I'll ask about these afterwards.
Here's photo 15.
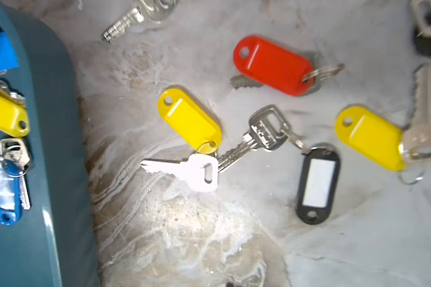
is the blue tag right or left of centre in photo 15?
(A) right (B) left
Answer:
B
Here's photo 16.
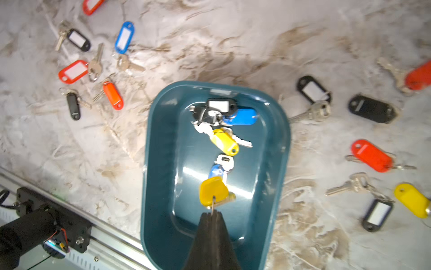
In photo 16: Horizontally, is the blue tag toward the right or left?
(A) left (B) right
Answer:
A
